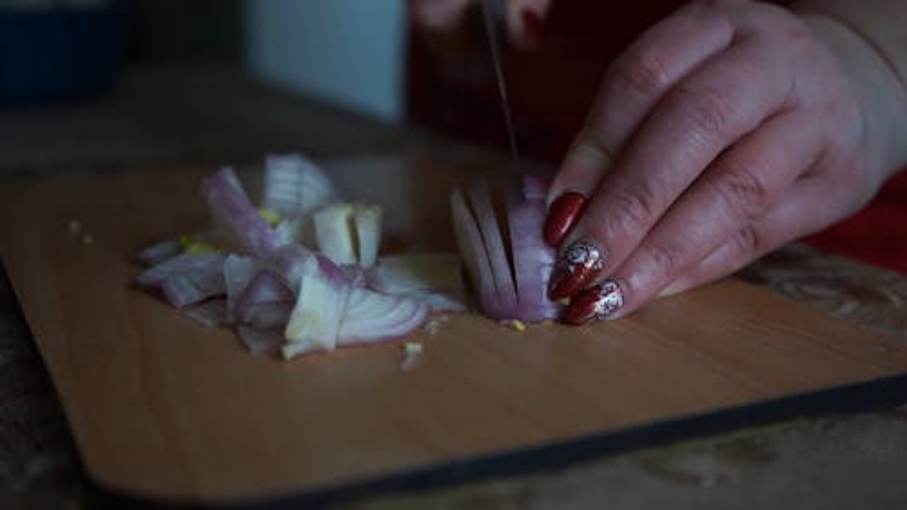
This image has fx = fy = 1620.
Question: What's the depth to the sliced onion at (496, 251) (cm)? Tell me briefly.
Answer: Looks like 48.5 cm.

